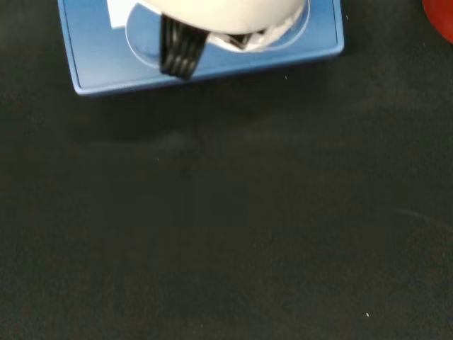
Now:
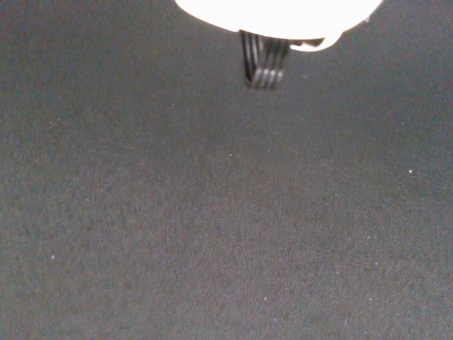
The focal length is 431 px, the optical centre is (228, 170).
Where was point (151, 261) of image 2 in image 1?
out of view
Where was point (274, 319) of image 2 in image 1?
out of view
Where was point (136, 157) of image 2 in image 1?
out of view
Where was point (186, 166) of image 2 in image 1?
out of view
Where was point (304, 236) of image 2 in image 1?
out of view
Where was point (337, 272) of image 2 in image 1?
out of view
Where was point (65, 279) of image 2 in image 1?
out of view
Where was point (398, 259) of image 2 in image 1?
out of view
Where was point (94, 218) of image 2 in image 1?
out of view
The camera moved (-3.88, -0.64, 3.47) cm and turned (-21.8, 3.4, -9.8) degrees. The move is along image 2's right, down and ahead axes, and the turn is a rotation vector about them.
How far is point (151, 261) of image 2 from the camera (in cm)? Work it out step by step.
Same point in image 1: out of view, so can't triangulate
Estimated depth ≈ 22.9 cm
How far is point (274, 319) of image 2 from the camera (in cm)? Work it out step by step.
Same point in image 1: out of view, so can't triangulate
Estimated depth ≈ 22.9 cm
